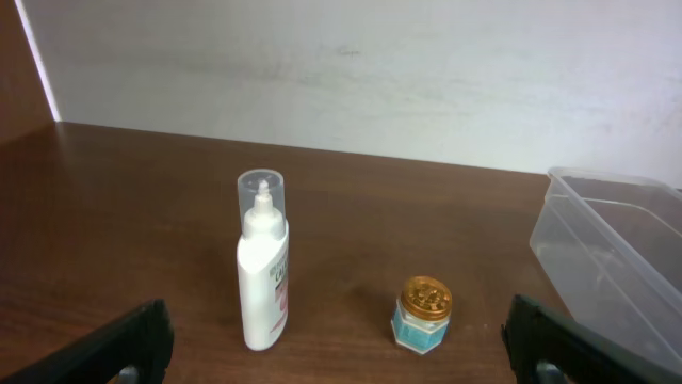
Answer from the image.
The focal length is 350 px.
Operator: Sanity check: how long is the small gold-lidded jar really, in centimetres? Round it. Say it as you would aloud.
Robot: Six centimetres
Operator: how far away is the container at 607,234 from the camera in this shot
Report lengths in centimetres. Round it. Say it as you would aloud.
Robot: Thirty centimetres
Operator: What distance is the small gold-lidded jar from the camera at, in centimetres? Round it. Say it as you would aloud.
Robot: Twenty-six centimetres
